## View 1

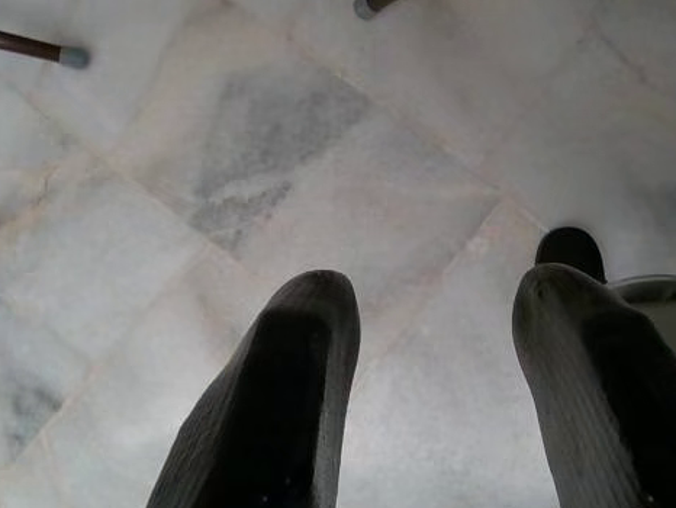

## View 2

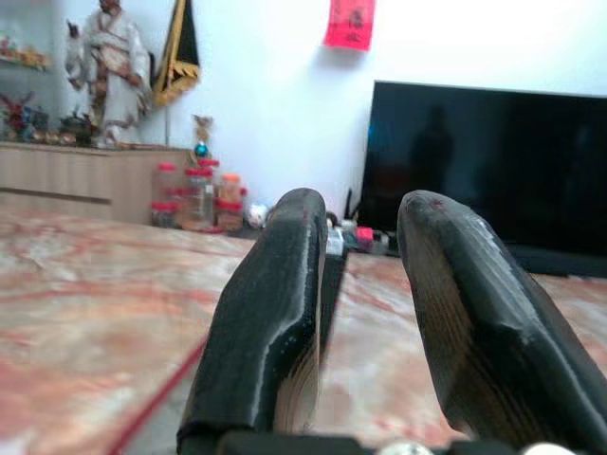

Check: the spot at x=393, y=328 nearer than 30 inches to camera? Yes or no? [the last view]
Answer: Yes
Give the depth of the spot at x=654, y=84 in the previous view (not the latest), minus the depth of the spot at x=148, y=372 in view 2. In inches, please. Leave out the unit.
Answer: 7.0
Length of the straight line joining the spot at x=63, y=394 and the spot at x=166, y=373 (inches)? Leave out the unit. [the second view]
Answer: 3.8
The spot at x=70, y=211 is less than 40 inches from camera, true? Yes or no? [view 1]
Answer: Yes
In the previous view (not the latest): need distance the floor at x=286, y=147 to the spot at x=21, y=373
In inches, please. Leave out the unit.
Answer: 19.4
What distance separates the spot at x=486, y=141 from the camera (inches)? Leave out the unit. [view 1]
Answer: 25.0
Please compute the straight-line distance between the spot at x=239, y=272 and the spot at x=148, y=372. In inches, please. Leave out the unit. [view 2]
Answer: 15.9
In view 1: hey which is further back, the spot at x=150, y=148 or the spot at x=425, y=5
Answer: spot at x=150, y=148
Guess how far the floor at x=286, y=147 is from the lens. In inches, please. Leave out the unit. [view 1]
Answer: 27.8
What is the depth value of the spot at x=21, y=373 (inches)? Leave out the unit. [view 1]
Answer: 33.0
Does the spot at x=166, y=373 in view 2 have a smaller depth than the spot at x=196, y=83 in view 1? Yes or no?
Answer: Yes
